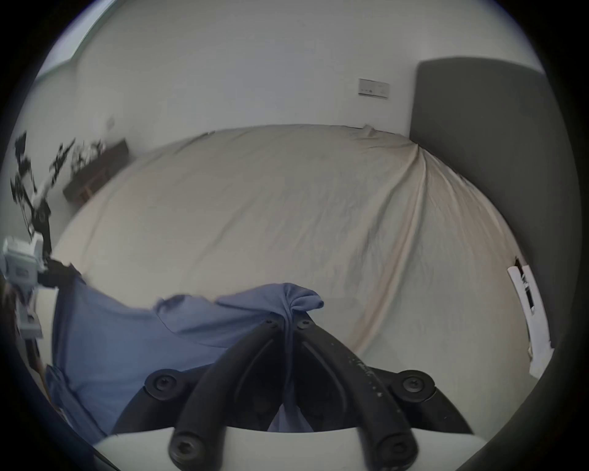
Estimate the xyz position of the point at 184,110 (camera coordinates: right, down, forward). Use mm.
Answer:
(-728, -829, 799)

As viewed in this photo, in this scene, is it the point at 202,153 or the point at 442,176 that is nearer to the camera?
the point at 442,176

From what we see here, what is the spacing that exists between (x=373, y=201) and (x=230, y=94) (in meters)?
1.02

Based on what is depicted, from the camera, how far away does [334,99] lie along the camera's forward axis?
2.450ft

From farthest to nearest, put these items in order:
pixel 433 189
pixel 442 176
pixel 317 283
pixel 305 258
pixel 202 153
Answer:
1. pixel 202 153
2. pixel 442 176
3. pixel 433 189
4. pixel 305 258
5. pixel 317 283

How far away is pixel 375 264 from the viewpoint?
8.73 inches

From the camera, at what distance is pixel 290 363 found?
0.266 ft

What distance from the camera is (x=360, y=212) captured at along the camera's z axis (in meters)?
0.30

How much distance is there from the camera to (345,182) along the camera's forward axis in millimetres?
378

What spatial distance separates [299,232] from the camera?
0.28 metres

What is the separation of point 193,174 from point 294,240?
0.49 m

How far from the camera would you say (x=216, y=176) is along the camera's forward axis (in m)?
0.47

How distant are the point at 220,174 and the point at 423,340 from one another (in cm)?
59.6

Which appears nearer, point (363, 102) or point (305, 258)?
point (305, 258)

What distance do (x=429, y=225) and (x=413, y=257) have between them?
0.10 m

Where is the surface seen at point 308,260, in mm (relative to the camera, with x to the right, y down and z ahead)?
(19, 34, 238)

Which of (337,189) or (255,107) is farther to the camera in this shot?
(255,107)

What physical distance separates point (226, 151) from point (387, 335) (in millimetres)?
804

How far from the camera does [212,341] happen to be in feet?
0.46

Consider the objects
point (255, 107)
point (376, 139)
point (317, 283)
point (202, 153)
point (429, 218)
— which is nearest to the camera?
point (317, 283)

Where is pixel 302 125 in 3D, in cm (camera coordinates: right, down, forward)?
(4.6, -64.3, 88.1)

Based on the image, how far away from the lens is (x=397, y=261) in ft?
0.72

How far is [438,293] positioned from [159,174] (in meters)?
1.02
